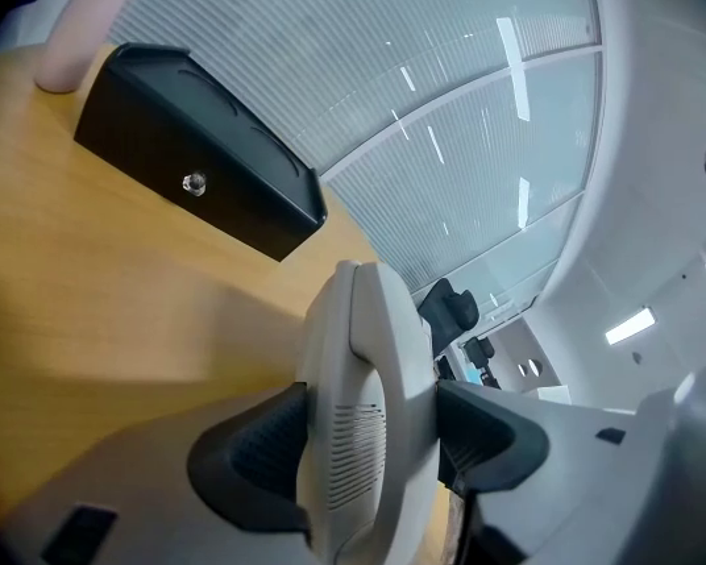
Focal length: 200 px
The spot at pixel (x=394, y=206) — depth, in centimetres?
88.7cm.
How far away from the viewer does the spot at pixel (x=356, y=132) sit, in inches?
24.2in.
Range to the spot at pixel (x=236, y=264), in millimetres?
181mm.
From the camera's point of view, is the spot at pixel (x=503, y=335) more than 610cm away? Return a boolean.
False
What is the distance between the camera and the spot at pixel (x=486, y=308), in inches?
91.5in.
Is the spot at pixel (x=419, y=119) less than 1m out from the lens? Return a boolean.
True
